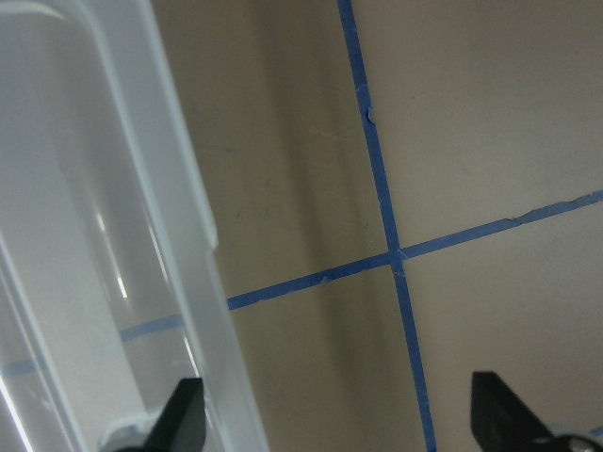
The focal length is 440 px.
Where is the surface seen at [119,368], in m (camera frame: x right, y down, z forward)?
(-0.139, 0.107, 0.331)

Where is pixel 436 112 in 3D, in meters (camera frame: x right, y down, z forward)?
(0.104, -0.090, 0.340)

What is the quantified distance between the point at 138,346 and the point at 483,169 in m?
0.31

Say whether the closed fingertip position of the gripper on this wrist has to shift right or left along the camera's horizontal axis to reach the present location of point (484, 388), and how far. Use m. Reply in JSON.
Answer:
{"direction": "right", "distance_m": 0.044}

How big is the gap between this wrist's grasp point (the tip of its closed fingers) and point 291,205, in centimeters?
18.9

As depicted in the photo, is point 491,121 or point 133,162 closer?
point 133,162

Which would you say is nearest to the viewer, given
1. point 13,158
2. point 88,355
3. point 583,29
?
point 13,158

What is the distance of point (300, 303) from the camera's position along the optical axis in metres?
0.35

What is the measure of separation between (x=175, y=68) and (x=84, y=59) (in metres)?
0.06

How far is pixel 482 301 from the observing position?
382 mm

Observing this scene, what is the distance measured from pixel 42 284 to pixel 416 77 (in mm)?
313

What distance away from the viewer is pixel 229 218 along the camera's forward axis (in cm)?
32.6

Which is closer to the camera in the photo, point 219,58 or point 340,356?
point 219,58

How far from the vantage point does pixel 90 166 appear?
11.83 inches

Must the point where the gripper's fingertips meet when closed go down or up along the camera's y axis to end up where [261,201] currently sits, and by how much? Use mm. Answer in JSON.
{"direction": "up", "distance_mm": 78}

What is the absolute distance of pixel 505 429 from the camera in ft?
0.40

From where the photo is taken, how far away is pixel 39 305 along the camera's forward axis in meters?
0.31

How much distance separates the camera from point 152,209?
12.36 inches

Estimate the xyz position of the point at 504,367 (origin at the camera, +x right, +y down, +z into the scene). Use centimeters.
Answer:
(18.5, 12.9, 40.0)

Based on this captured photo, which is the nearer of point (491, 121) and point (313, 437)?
point (491, 121)

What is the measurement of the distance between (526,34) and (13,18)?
365 mm

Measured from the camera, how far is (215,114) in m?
0.31

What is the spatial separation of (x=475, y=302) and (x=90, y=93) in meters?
0.34

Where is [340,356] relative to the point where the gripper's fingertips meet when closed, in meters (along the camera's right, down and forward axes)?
(0.019, 0.050, 0.205)

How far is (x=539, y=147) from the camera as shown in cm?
36.2

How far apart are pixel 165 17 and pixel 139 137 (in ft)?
0.27

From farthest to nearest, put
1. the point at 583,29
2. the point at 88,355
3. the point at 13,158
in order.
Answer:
the point at 583,29 > the point at 88,355 > the point at 13,158
